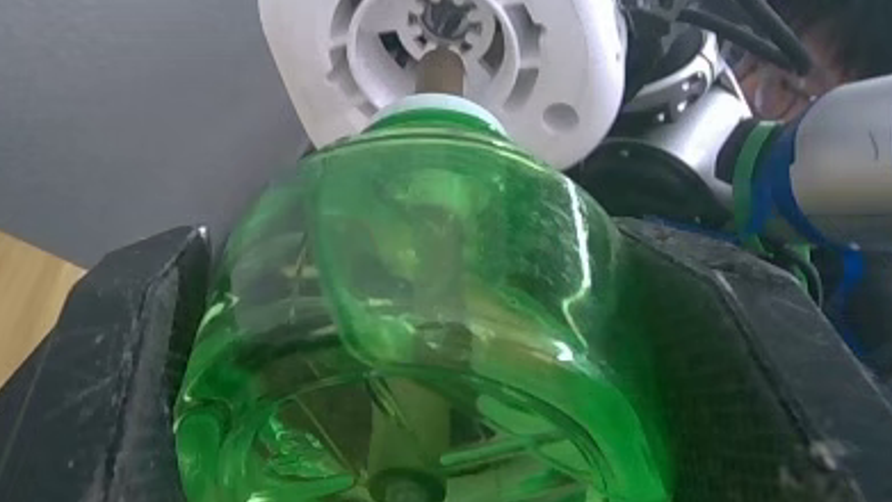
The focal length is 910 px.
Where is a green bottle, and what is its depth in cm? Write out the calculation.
Location: (416, 427)
Edges: (176, 408), (639, 324)
Size in pixels = sqrt((639 - 176)**2 + (408 - 324)**2) = 471 px
Actual size ~ 4.2 cm
Distance = focal length * actual size / size in pixels = 910 * 4.2 / 471 = 8.1 cm
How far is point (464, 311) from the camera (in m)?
0.074
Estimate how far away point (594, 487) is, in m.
0.080
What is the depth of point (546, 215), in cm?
8.9
